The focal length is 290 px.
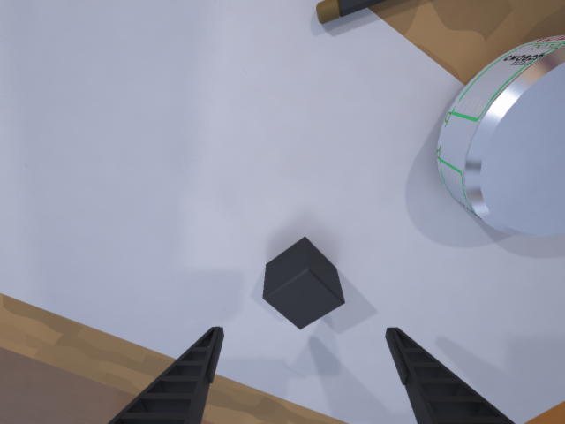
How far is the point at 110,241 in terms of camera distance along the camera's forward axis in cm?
18.0

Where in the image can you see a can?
(510, 141)

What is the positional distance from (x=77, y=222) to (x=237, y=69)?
13.1cm

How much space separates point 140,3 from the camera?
0.409 feet

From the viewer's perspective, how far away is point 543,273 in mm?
188

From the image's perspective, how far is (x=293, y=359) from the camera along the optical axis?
0.753ft

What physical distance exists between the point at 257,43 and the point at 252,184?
0.224 feet

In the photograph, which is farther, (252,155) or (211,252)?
(211,252)

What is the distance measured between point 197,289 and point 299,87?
0.142 m

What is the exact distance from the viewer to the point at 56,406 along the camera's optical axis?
0.458 metres

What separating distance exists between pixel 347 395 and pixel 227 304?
0.140 m

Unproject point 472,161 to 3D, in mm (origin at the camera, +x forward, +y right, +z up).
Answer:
(121, 79, 21)

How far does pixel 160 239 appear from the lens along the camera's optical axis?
179 millimetres

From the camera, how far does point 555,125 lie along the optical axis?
11.2 cm

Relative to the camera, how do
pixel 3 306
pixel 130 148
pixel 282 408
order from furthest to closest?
pixel 282 408 → pixel 3 306 → pixel 130 148

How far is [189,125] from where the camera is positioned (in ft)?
0.485

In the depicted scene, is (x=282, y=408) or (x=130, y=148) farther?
(x=282, y=408)

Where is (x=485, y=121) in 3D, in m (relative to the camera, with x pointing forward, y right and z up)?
(0.115, 0.080, 0.036)

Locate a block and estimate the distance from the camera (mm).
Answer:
(302, 284), 153 mm
